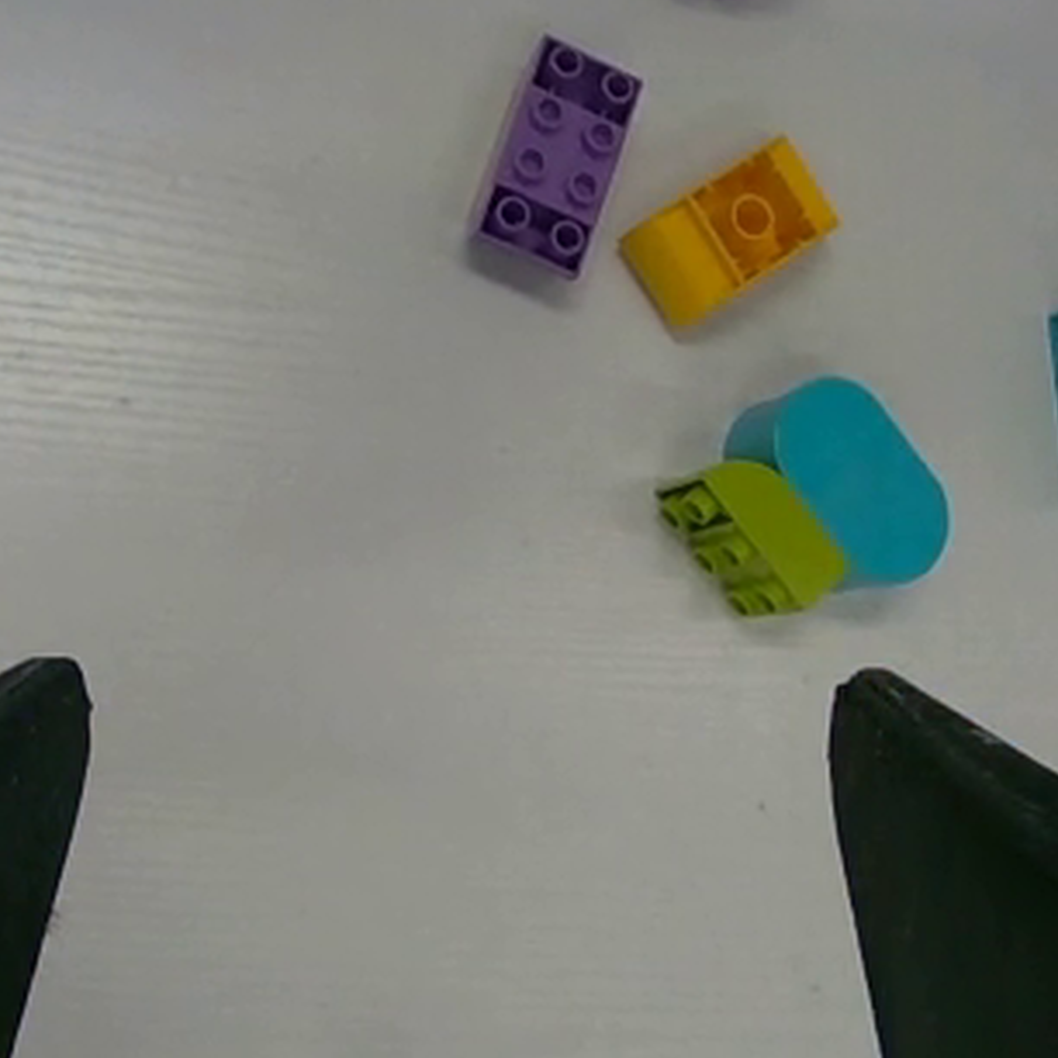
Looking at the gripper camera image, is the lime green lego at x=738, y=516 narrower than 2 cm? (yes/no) no
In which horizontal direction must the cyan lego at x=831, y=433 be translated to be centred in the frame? left
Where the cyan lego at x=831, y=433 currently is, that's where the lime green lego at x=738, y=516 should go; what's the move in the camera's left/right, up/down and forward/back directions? 2.8 cm to the right, 2.3 cm up, 1.2 cm forward
